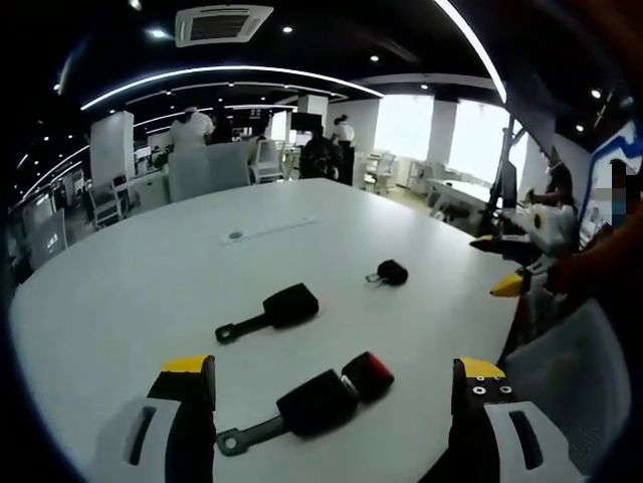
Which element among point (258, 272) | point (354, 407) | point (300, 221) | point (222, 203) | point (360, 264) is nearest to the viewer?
point (354, 407)

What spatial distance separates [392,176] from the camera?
4385 mm

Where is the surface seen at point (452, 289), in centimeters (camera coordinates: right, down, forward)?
(24.9, 6.6, 38.7)

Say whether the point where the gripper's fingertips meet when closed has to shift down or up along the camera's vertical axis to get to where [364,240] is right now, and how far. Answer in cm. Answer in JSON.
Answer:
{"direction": "up", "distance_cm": 9.9}

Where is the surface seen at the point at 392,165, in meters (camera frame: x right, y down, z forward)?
(1.289, -1.948, 4.122)

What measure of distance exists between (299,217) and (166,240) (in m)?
0.411

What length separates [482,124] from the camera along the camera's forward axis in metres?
2.933

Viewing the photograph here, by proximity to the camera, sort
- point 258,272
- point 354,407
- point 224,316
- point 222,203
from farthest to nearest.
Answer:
point 222,203
point 258,272
point 224,316
point 354,407

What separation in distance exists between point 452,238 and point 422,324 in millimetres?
426

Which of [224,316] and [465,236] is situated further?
[465,236]

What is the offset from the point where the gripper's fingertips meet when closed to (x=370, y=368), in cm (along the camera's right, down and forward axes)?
(3.9, 6.6, 9.7)

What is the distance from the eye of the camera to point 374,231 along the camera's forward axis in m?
0.593

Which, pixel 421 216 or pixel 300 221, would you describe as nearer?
pixel 300 221

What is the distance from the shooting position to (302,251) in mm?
470

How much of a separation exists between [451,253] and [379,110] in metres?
5.509

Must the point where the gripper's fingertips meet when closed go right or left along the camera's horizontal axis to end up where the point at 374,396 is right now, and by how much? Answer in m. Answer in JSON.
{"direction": "right", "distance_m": 0.046}

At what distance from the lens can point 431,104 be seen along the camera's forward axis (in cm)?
353.5

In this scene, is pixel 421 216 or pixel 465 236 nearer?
pixel 465 236

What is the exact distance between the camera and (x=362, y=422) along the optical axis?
17.8cm

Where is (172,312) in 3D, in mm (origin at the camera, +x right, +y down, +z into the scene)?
(-265, 92, 273)

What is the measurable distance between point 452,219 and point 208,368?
8.951 feet

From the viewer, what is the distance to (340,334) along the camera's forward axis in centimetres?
28.5

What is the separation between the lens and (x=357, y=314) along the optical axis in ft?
1.055

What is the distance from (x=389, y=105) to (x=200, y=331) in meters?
5.807

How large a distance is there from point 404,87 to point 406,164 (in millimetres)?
2157

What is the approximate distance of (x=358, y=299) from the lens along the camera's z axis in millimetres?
350

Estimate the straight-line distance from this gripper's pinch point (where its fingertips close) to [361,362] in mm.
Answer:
127
